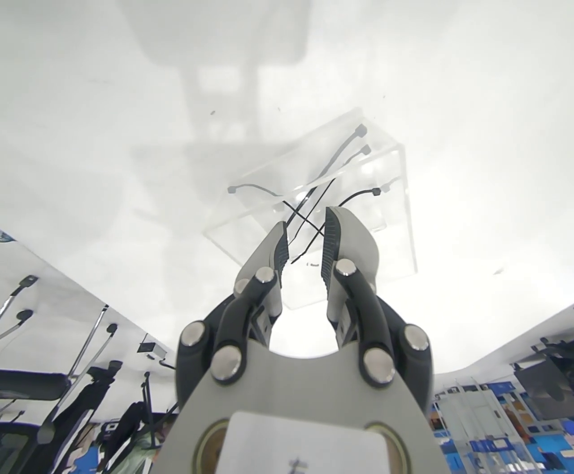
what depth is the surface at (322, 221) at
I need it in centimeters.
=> 15.3 cm
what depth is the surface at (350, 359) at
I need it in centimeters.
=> 5.8 cm
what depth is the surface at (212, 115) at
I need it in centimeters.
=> 10.2 cm
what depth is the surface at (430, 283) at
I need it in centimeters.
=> 22.4 cm
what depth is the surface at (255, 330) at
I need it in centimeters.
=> 7.2 cm
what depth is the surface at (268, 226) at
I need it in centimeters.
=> 15.3 cm
